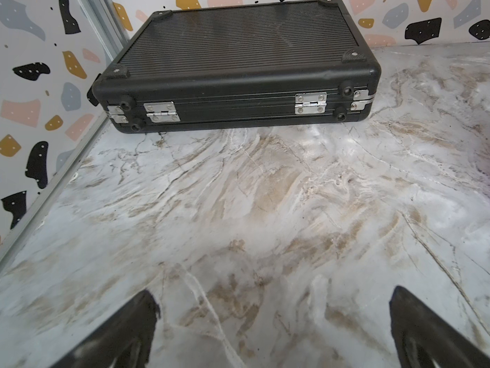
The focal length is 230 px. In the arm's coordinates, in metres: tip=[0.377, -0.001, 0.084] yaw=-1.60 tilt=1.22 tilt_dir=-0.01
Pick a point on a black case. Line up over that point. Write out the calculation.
Black case: at (231, 64)
Spot straight below the gripper: (280, 336)
Gap right in the picture ≈ -0.043 m
Gap up in the picture ≈ 0.220 m
Picture right, in the arm's axes = (cos(yaw), sin(yaw)) = (cos(-1.60), sin(-1.60)) = (-0.029, -1.000)
Picture up, in the arm's axes = (-sin(yaw), cos(yaw)) = (1.000, -0.029)
Move = gap right × picture right + gap up × picture up = -0.043 × (-0.029, -1.000) + 0.220 × (1.000, -0.029) = (0.221, 0.037) m
New position = tip + move = (0.377, -0.001) + (0.221, 0.037) = (0.598, 0.036) m
Length of the move = √(0.221² + 0.037²) = 0.224 m
Lined up to begin with (within 0.02 m)? 0.224 ≥ 0.02, so no
